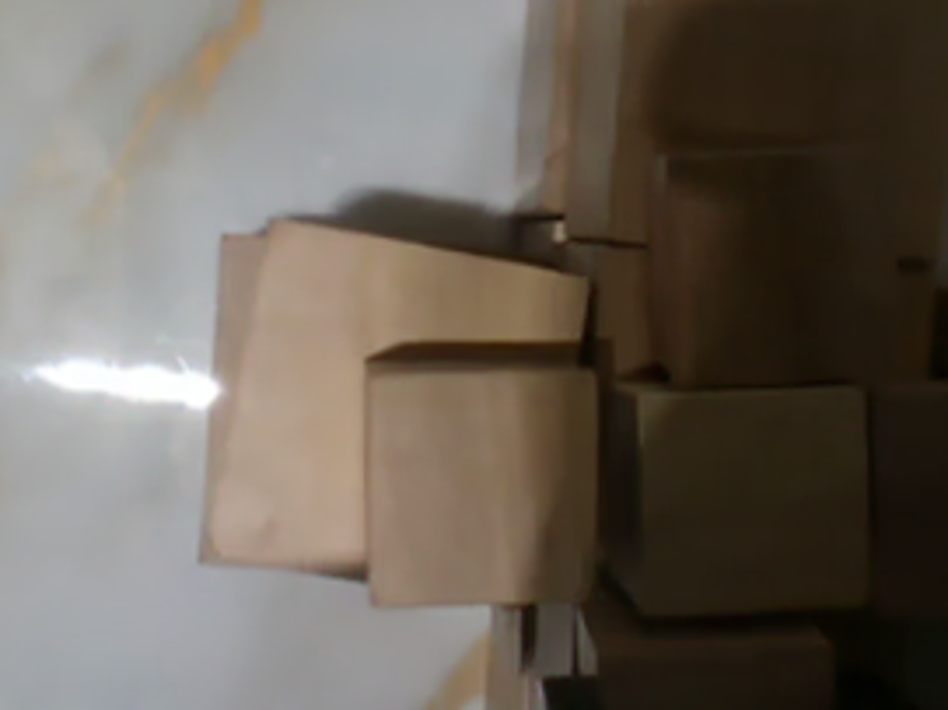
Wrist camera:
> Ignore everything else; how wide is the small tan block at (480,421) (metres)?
approx. 0.030 m
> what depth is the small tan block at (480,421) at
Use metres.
approx. 0.207 m
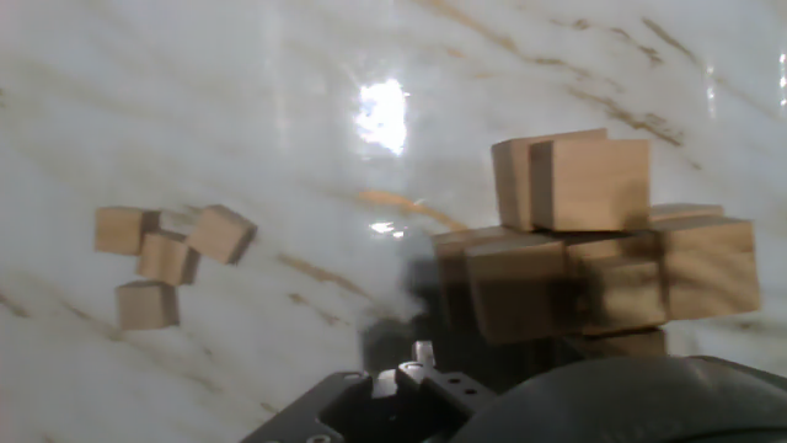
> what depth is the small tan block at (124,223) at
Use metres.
approx. 0.367 m
